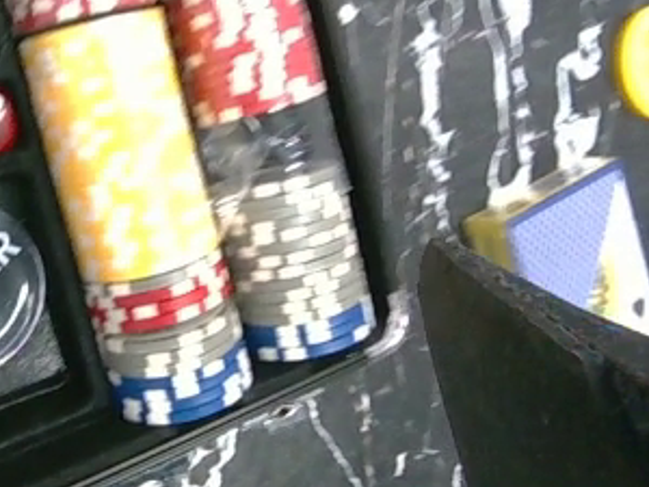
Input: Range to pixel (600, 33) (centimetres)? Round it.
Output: 37 cm
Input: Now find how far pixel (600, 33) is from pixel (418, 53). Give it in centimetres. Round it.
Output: 10 cm
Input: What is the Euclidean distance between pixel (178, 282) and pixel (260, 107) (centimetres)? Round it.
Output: 5 cm
